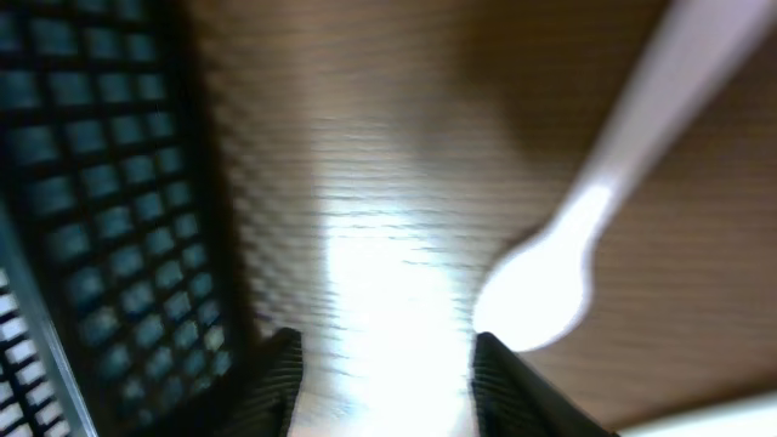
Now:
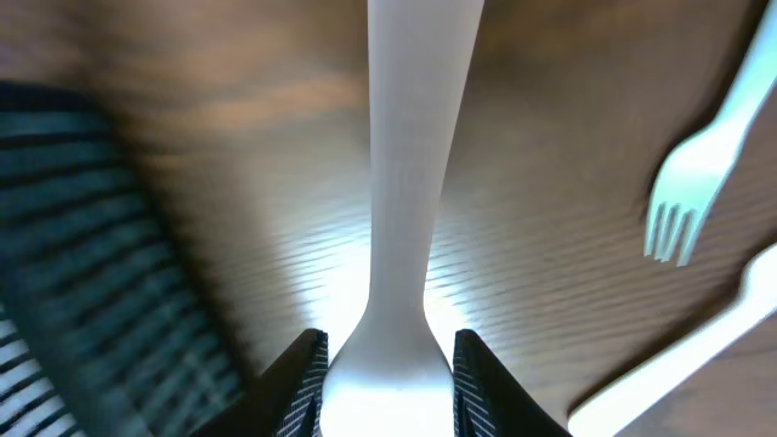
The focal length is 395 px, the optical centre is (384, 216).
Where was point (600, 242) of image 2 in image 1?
[725, 235]
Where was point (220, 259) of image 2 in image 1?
[222, 130]
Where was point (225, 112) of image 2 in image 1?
out of view
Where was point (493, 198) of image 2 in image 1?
[603, 138]
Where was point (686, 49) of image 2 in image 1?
out of view
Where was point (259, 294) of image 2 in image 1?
[259, 188]
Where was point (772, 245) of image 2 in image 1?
out of view
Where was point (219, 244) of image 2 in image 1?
[225, 110]
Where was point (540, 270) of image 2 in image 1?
[630, 251]
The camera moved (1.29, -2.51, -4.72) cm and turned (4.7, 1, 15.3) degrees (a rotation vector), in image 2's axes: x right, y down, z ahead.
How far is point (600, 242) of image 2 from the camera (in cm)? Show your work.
Match in image 1: (725, 235)
Lens distortion: small
Without the rotation = (725, 235) rotated by (-4.7, -1, -15.3) degrees = (710, 178)
Parallax in x = 710 − 600 = 110 px
Pixels from centre = 710 − 384 = 326 px
Depth = (focal length × move right − pixels from centre × move ahead) / parallax = (395 × 1.29 − 326 × (-4.72)) / 110 = (509.55 − (-1538.72)) / 110 = 2048.27 / 110 = 18.6 cm
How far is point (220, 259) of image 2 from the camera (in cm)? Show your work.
Match in image 1: (222, 130)
Lens distortion: small
Without the rotation = (222, 130) rotated by (-4.7, -1, -15.3) degrees = (203, 209)
Parallax in y = 209 − 259 = -50 px
Pixels from centre = 209 − 216 = -7 px
Depth = (focal length × move down − pixels from centre × move ahead) / parallax = (395 × (-2.51) − (-7) × (-4.72)) / (-50) = (-991.45 − 33.04) / (-50) = -1024.49 / (-50) = 20.5 cm
